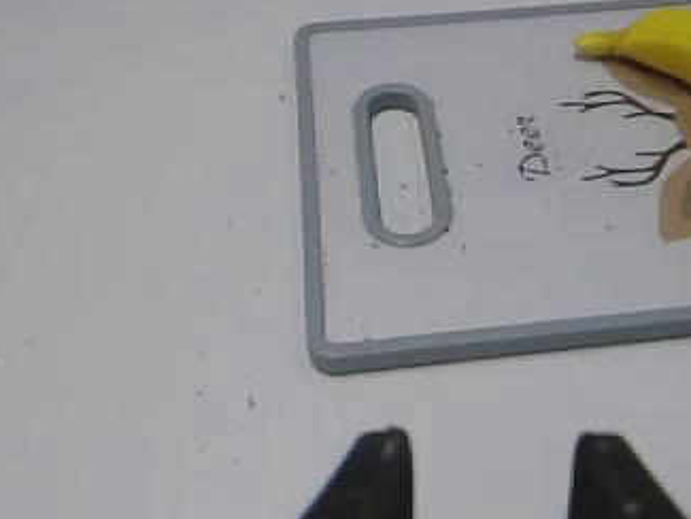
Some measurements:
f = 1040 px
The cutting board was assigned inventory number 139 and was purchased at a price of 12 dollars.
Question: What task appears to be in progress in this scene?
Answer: A gripper appears to be picking up or placing an item of fruit on a cutting board.

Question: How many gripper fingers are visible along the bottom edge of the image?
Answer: Two gripper fingers.

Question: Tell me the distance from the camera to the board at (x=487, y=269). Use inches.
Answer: 17.6 inches or so.

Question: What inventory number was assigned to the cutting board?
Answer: The cutting board was assigned inventory number 139.

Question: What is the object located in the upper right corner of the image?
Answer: It is a yellow banana.

